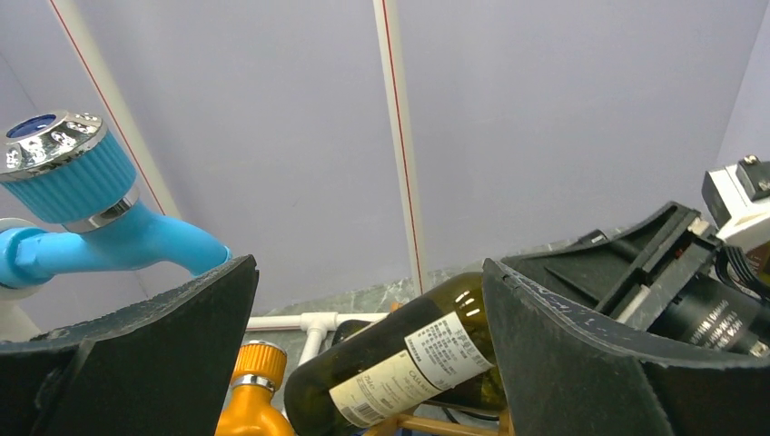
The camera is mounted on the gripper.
Operator: Suppose you drive the end effector forward by 2 centimetres. Would you still come up short of the bottle @ (423, 350)? Yes or no?
Robot: yes
Operator: Left/right offset of the bottle @ (423, 350) with respect to the end effector (cm)?
Robot: right 4
